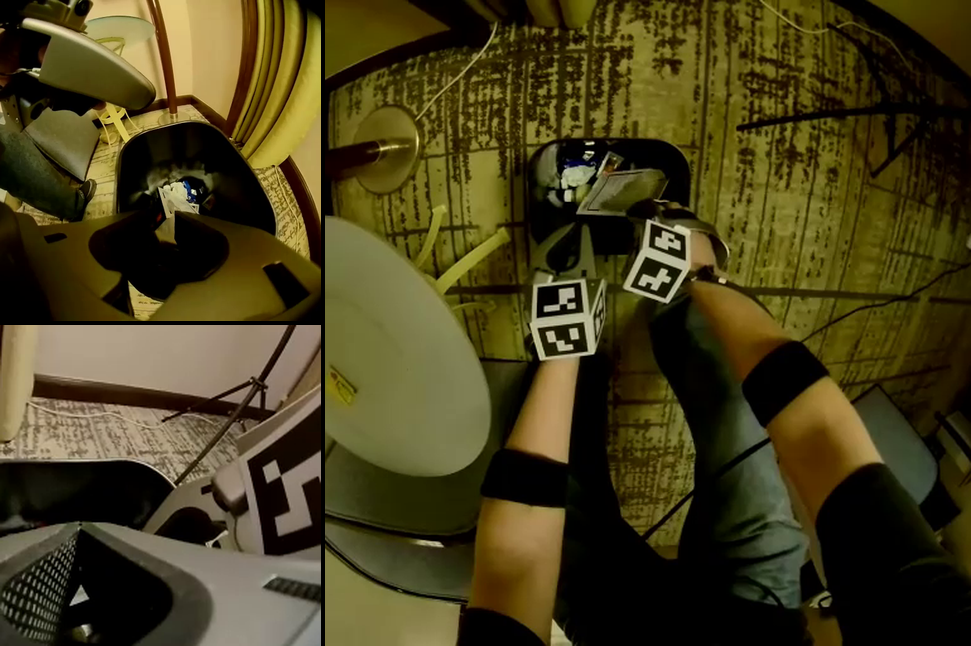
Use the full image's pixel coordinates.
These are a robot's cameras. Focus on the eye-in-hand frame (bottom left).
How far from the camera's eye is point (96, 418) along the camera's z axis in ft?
2.620

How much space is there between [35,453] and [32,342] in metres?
0.343

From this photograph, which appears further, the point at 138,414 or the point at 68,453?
the point at 138,414

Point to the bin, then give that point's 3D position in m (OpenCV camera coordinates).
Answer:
(56, 482), at (-0.137, 0.002, 0.265)

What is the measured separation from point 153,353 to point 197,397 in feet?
1.442

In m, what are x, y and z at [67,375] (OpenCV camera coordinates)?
(-0.354, -0.433, 0.700)

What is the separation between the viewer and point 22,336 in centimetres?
30.4

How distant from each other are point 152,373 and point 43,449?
617mm

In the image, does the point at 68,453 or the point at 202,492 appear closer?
the point at 202,492

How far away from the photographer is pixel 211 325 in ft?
2.694

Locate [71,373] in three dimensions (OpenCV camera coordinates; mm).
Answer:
(-335, -443, 699)

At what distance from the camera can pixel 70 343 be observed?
0.591 m

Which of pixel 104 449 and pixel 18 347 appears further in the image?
pixel 104 449

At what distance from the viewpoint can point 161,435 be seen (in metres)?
0.951

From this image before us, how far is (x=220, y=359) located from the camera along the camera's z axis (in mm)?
1014

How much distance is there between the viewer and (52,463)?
237mm

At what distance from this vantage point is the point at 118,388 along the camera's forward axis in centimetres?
86.2

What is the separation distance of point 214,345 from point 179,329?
0.241m
